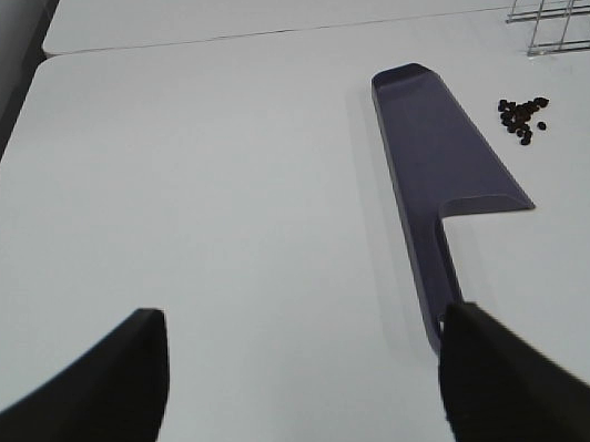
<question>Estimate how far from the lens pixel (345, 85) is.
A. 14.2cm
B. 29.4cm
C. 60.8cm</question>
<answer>C</answer>
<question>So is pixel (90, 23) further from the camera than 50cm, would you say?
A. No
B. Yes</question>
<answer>B</answer>
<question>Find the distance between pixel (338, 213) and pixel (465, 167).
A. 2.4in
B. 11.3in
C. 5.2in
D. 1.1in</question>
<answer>C</answer>
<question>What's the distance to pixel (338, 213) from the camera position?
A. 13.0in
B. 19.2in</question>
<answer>B</answer>
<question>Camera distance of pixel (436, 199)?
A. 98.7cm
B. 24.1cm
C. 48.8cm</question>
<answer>C</answer>
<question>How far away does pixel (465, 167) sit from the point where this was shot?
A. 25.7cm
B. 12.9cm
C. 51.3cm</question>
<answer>C</answer>
